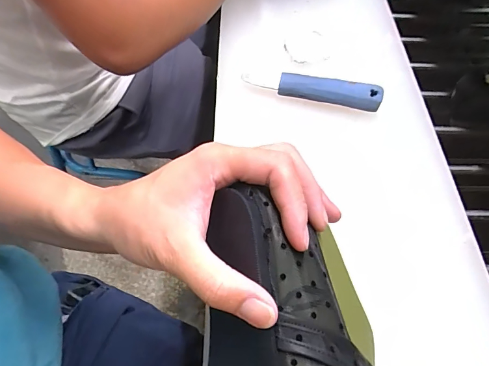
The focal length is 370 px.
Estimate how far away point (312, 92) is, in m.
0.413
